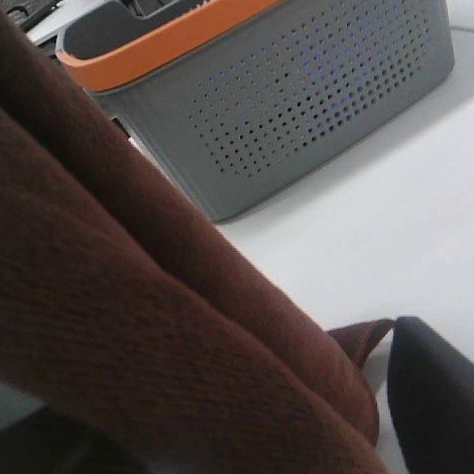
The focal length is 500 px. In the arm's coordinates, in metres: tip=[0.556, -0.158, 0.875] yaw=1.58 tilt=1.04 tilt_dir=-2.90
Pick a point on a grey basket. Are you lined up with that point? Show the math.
Grey basket: pixel (245, 113)
Going straight down, the gripper lands at: (385, 456)
Offset right in the image ≈ -0.060 m
Offset up in the image ≈ 0.210 m
Image right, in the arm's axes = (cos(yaw), sin(yaw)) = (cos(1.58), sin(1.58)) = (-0.009, 1.000)
Image up, in the arm's axes = (-sin(yaw), cos(yaw)) = (-1.000, -0.009)
Move = offset right · image right + offset up · image up = -0.060 · (-0.009, 1.000) + 0.210 · (-1.000, -0.009) = (-0.209, -0.062) m
Target = tip + move = (0.556, -0.158) + (-0.209, -0.062) = (0.347, -0.220) m
Length of the move = √((-0.209)² + (-0.062)²) = 0.218 m
Lined up (within 0.02 m)? 0.218 ≥ 0.02, so no
